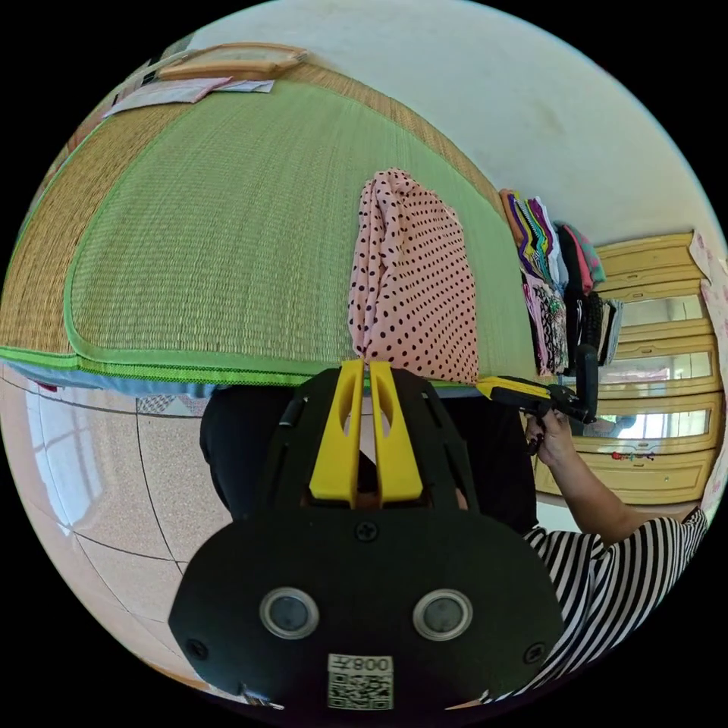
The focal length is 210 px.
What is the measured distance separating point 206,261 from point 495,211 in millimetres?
1384

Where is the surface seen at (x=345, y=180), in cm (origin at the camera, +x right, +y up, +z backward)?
(-4.9, 42.3, -35.8)

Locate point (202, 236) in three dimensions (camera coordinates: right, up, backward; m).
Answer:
(-0.238, 0.197, -0.216)

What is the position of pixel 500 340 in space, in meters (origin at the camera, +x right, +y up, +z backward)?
(0.472, 0.114, -0.669)

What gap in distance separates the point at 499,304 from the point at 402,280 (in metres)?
0.553

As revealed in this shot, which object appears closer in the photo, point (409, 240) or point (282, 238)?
point (282, 238)

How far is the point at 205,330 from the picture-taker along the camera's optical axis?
0.225 meters

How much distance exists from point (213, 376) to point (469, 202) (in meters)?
1.070

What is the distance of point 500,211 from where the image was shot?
93.6 centimetres

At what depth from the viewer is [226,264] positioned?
9.46 inches

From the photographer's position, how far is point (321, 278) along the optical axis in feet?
1.068

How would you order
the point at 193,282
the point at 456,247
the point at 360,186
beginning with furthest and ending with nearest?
the point at 456,247
the point at 360,186
the point at 193,282

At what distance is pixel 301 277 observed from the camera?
0.307m

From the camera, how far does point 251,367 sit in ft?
0.845

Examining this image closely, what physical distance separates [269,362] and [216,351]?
73 millimetres

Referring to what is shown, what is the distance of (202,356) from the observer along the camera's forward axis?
0.222 m

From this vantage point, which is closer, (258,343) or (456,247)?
(258,343)

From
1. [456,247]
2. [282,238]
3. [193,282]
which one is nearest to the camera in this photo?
[193,282]

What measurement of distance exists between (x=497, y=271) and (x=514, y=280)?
237 millimetres

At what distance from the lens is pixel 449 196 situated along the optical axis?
0.589m

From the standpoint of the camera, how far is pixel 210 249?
0.739ft

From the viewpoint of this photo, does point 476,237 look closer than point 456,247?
No

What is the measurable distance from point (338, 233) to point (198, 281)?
25.3cm
